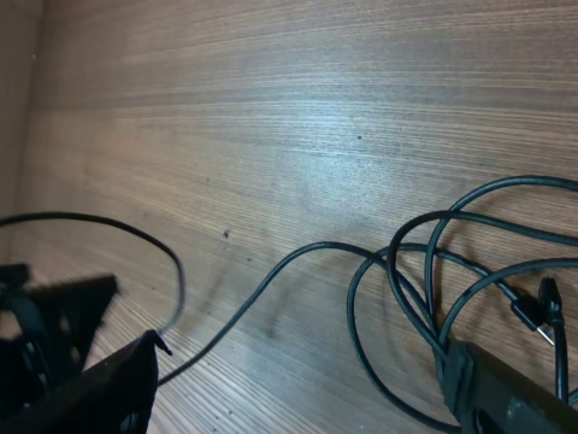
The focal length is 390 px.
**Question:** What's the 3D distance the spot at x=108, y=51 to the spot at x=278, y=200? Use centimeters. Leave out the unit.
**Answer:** 39.3

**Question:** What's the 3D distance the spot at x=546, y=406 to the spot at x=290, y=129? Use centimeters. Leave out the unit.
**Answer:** 32.5

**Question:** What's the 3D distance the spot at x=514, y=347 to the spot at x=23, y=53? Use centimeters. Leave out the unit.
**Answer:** 86.7

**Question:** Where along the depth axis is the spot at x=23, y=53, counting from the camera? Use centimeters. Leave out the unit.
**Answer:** 71.7

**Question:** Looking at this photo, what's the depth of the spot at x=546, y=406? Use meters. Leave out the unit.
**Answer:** 0.061

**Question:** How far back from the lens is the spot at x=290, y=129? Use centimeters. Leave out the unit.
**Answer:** 36.3

